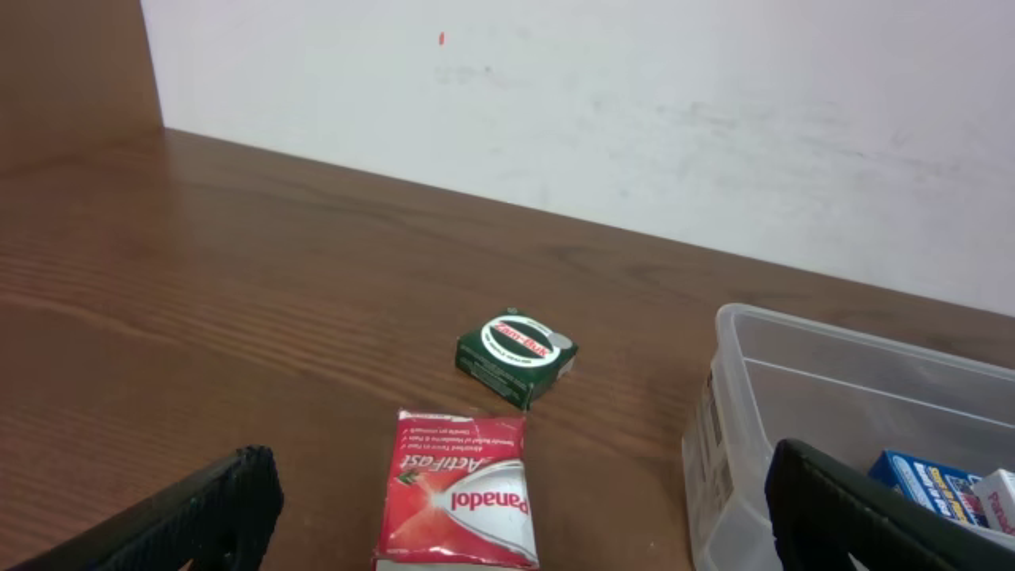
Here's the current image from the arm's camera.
Q1. Would the blue box at (936,484) be left of centre in a horizontally flipped copy of this image?
A) no
B) yes
A1. B) yes

Q2. If this photo were printed as a transparency, would the blue box at (936,484) appear on the left or right when viewed face-up?
A) right
B) left
A2. A) right

